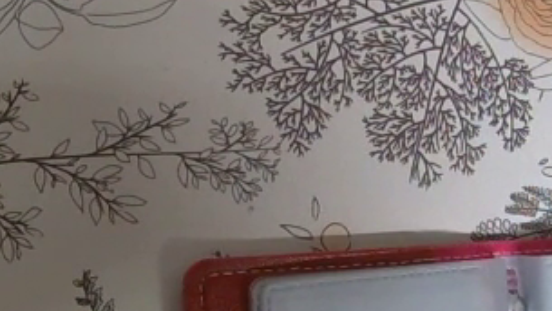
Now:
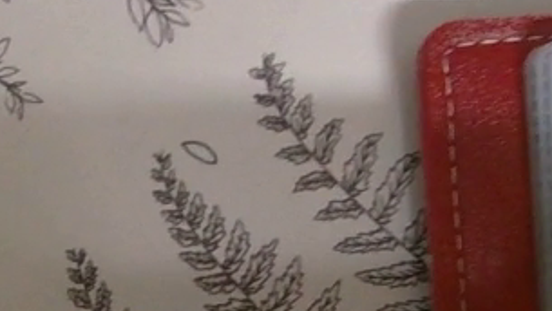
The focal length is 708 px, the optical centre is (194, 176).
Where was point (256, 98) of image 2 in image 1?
[76, 300]
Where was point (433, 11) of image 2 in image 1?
[195, 247]
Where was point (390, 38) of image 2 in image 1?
[167, 264]
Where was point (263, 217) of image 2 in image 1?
out of view
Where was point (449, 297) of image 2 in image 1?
out of view
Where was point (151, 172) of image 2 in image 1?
out of view
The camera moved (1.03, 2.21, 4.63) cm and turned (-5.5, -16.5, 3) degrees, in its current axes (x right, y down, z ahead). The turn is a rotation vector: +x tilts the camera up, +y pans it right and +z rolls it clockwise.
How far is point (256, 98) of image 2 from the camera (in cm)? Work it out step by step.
In image 1: (76, 300)
Lens distortion: small
Without the rotation = (76, 300) rotated by (5.5, 16.5, -3) degrees = (286, 231)
Parallax in y = 231 - 98 = 133 px
Pixels from centre = 231 - 176 = 55 px
Depth = (focal length × move down - pixels from centre × move ahead) / parallax = (708 × 2.21 - 55 × 4.63) / 133 = (1564.68 - 254.65) / 133 = 1310.03 / 133 = 9.8 cm
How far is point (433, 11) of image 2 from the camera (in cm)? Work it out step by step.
In image 1: (195, 247)
Lens distortion: small
Without the rotation = (195, 247) rotated by (5.5, 16.5, -3) degrees = (406, 174)
Parallax in y = 174 - 11 = 163 px
Pixels from centre = 174 - 176 = -2 px
Depth = (focal length × move down - pixels from centre × move ahead) / parallax = (708 × 2.21 - (-2) × 4.63) / 163 = (1564.68 - (-9.26)) / 163 = 1573.94 / 163 = 9.7 cm
